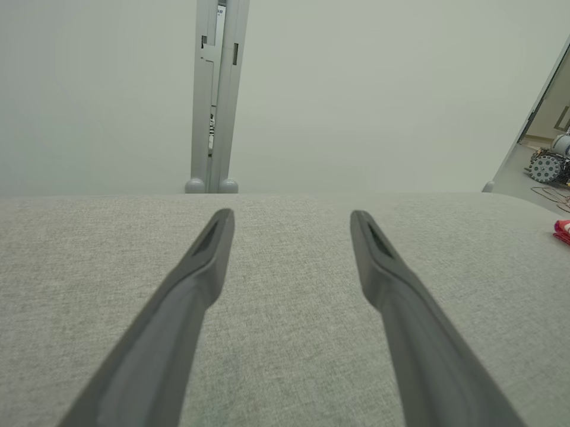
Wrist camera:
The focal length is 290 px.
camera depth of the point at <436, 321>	6.4 cm
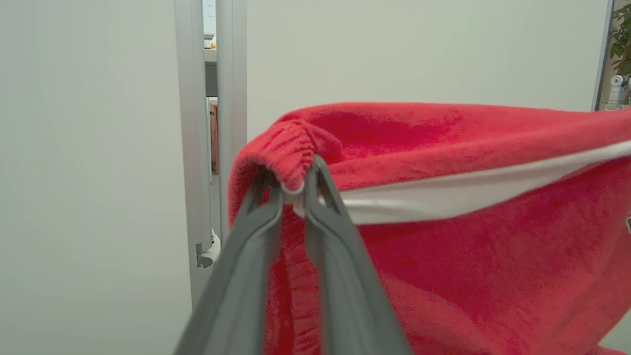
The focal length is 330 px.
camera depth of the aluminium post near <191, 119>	39.9 cm
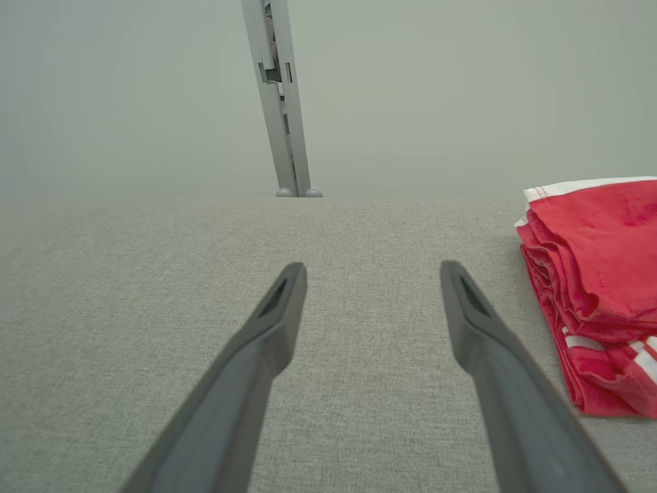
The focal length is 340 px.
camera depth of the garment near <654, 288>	18.4 cm
